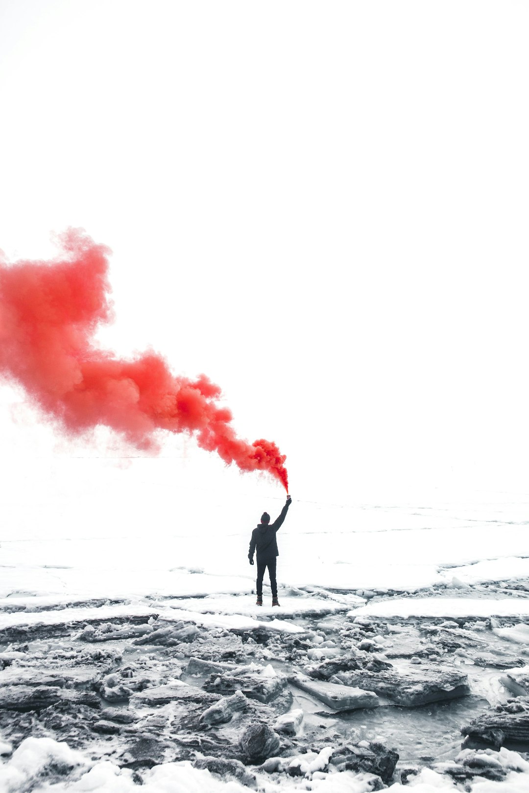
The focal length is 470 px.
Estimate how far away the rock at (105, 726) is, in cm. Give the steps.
Edges: (92, 725), (121, 728)
True span ≈ 24.6 cm
Apparent span = √((121 − 92)² + (728 − 725)²) = 29 px
Distance = focal length × true span / apparent span = 470 × 24.6 / 29 = 398.7 cm
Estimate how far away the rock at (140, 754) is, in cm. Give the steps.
Edges: (119, 757), (164, 756)
True span ≈ 34.0 cm
Apparent span = √((164 − 119)² + (757 − 756)²) = 45 px
Distance = focal length × true span / apparent span = 470 × 34.0 / 45 = 355.1 cm
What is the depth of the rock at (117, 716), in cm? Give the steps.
Edges: (101, 712), (138, 717)
True span ≈ 33.7 cm
Apparent span = √((138 − 101)² + (717 − 712)²) = 37 px
Distance = focal length × true span / apparent span = 470 × 33.7 / 37 = 428.1 cm
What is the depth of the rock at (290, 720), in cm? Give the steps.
Edges: (273, 726), (300, 726)
True span ≈ 24.3 cm
Apparent span = 300 − 273 = 27 px
Distance = focal length × true span / apparent span = 470 × 24.3 / 27 = 423.0 cm
